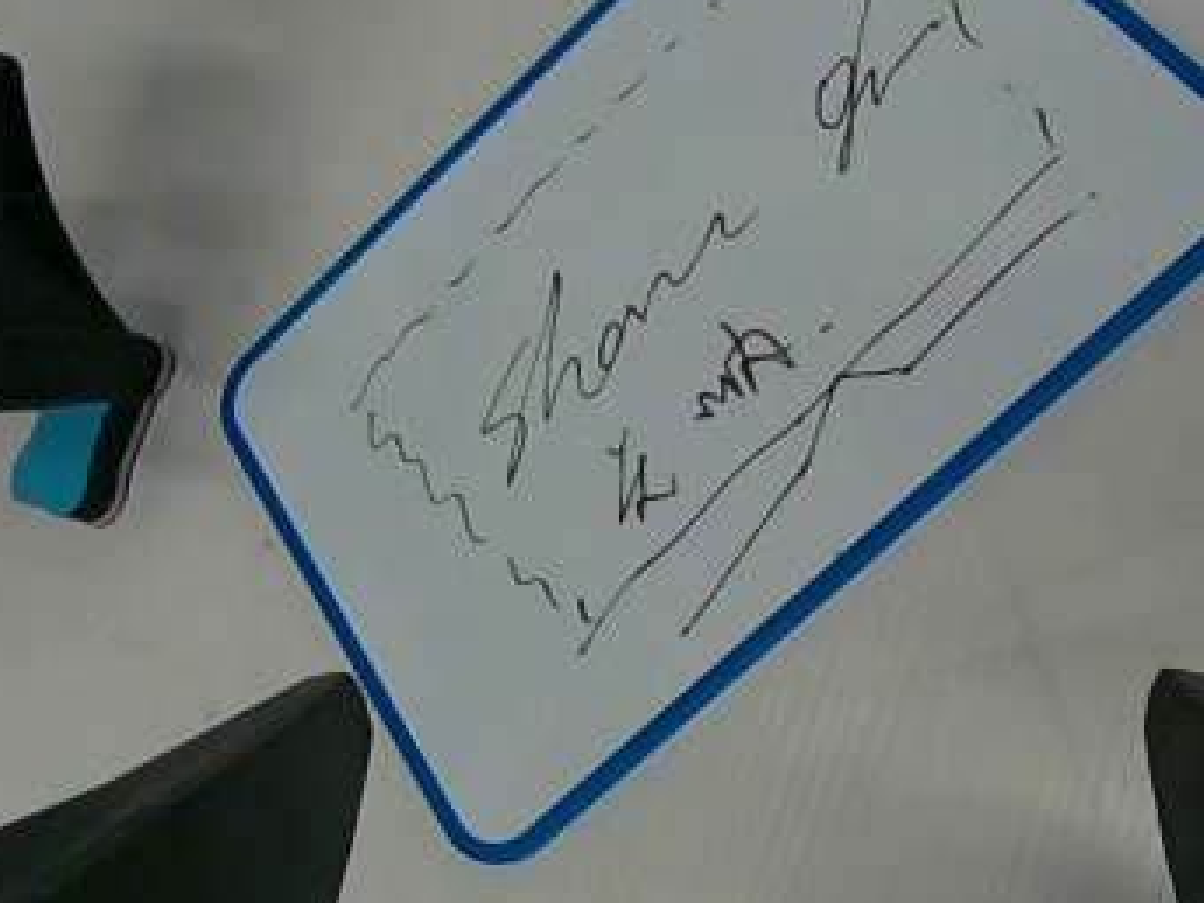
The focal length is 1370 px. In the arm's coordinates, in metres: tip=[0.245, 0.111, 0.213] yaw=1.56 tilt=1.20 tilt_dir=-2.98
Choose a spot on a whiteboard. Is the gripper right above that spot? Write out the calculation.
Whiteboard: at (761, 285)
Spot straight below the gripper: (1088, 832)
Offset right in the picture ≈ -0.084 m
Offset up in the picture ≈ 0.159 m
Picture right, in the arm's axes = (cos(yaw), sin(yaw)) = (cos(1.56), sin(1.56)) = (0.011, 1.000)
Picture up, in the arm's axes = (-sin(yaw), cos(yaw)) = (-1.000, 0.011)
Move = offset right × picture right + offset up × picture up = -0.084 × (0.011, 1.000) + 0.159 × (-1.000, 0.011) = (-0.160, -0.082) m
Target = tip + move = (0.245, 0.111) + (-0.160, -0.082) = (0.085, 0.029) m
Distance to move = √((-0.160)² + (-0.082)²) = 0.180 m
Lined up (within 0.02 m)? 0.180 ≥ 0.02, so no
